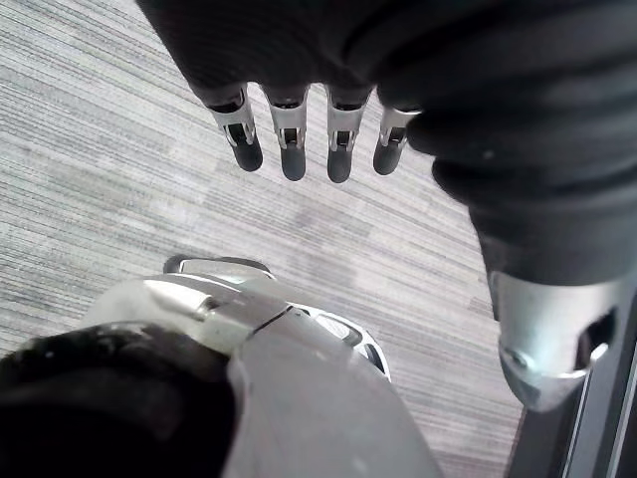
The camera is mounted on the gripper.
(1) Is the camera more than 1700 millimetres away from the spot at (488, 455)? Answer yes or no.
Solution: no
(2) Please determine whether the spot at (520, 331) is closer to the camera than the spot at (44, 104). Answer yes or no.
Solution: yes
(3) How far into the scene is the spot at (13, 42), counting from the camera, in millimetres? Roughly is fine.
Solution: 462
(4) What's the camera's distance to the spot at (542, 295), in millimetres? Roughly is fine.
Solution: 72
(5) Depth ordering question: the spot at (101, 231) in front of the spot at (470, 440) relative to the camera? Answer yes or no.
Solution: yes
